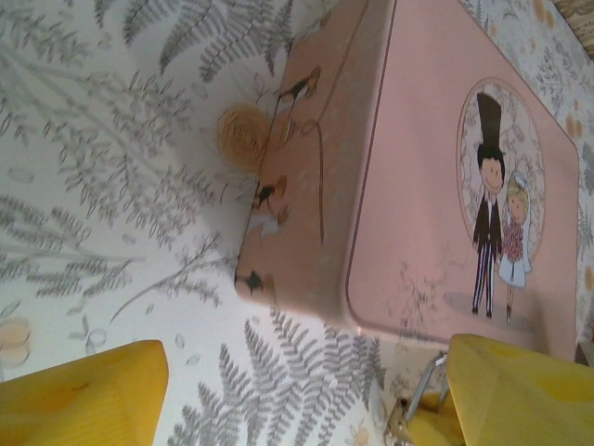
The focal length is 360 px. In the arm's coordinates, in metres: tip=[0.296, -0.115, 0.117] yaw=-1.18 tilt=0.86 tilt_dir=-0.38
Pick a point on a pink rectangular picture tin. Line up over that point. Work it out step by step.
Pink rectangular picture tin: at (413, 218)
Spot straight below the gripper: (173, 317)
Error right in the picture ≈ 0.070 m
Error up in the picture ≈ 0.043 m
Picture right, in the arm's axes = (cos(yaw), sin(yaw)) = (cos(-1.18), sin(-1.18)) = (0.381, -0.925)
Picture up, in the arm's axes = (-sin(yaw), cos(yaw)) = (0.925, 0.381)
Move = error right × picture right + error up × picture up = 0.070 × (0.381, -0.925) + 0.043 × (0.925, 0.381) = (0.066, -0.048) m
Target = tip + move = (0.296, -0.115) + (0.066, -0.048) = (0.362, -0.163) m
Length of the move = √(0.066² + (-0.048)²) = 0.082 m
Already lined up (within 0.02 m)? 0.082 ≥ 0.02, so no
